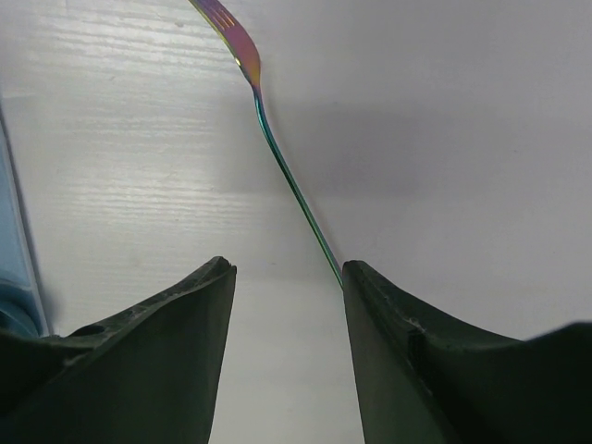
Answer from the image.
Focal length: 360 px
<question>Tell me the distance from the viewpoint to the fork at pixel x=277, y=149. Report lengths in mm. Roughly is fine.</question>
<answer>175 millimetres</answer>
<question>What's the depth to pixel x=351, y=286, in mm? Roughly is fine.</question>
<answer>132 millimetres</answer>
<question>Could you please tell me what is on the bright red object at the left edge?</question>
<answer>The object at the left edge is blue, not red, and nothing is clearly visible on it.</answer>
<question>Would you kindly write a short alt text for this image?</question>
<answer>A robot gripper's dark fingers near an iridescent fork on a pale surface.</answer>
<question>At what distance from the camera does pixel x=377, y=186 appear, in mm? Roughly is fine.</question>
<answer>188 millimetres</answer>
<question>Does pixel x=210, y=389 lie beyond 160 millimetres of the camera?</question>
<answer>No</answer>
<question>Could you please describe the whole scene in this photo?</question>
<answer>A shiny, multicoloured metal utensil lies on a plain, pale surface, with its tines reaching the top edge of the view. Two dark gripper fingers come in from the bottom, one of them by the end of the handle. Part of a blue object is visible at the left edge.</answer>
